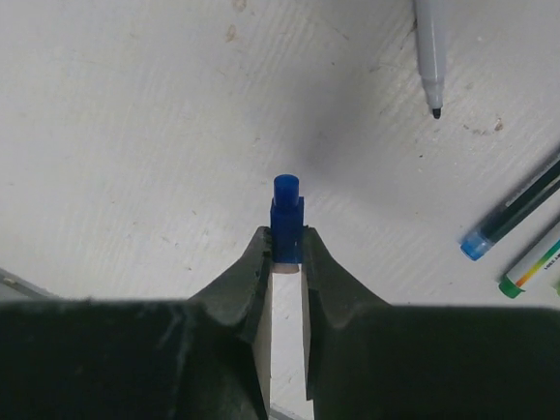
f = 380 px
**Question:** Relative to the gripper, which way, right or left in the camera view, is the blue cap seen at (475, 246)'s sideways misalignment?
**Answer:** right

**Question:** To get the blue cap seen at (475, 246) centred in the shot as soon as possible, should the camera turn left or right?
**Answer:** right

